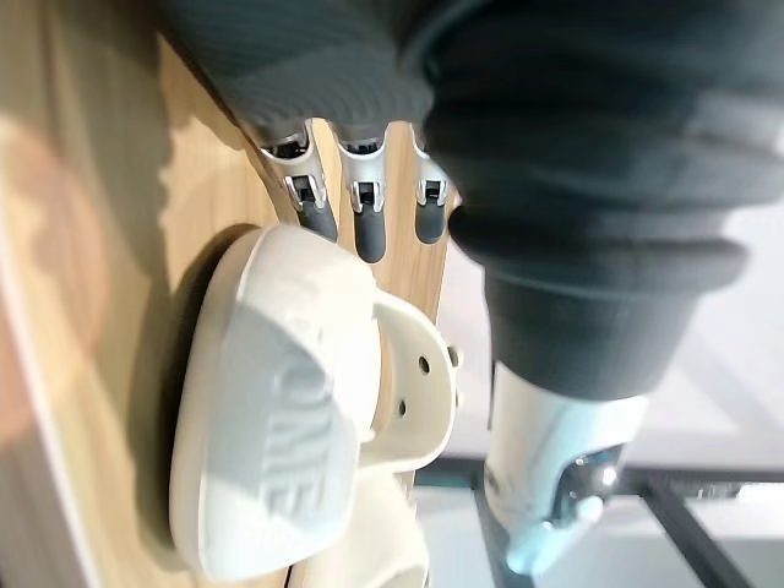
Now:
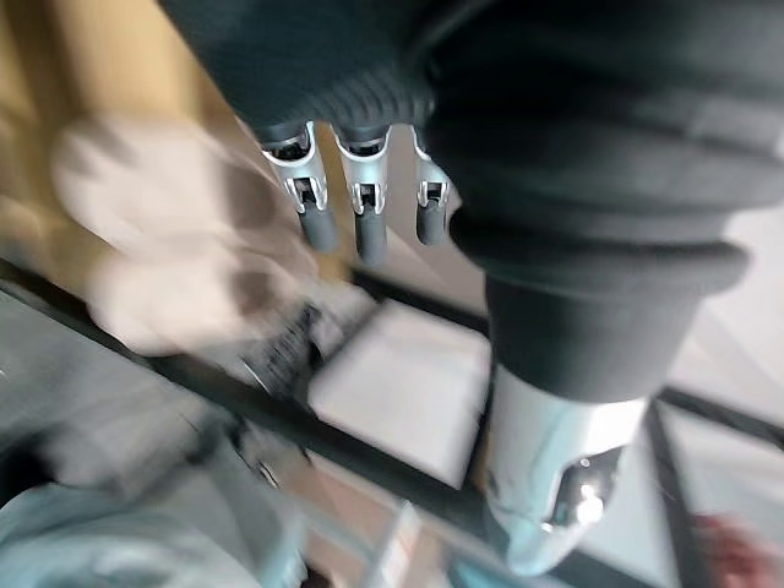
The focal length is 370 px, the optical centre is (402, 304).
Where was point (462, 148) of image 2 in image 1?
on the gripper
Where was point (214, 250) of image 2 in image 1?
out of view
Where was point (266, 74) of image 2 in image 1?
on the gripper
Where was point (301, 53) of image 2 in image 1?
on the gripper
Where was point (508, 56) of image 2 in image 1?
on the gripper
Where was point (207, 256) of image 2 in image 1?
out of view
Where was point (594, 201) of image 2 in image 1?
on the gripper
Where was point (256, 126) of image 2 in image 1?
on the gripper
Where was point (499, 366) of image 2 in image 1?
on the gripper
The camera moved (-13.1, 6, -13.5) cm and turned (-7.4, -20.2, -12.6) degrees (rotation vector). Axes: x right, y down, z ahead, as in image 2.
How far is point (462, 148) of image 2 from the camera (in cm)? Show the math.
Same point in image 1: it moves with the camera, so can't triangulate
Depth by eye ~ 5.2 cm
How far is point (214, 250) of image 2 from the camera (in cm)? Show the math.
Same point in image 1: out of view, so can't triangulate
Depth by eye ~ 34.4 cm
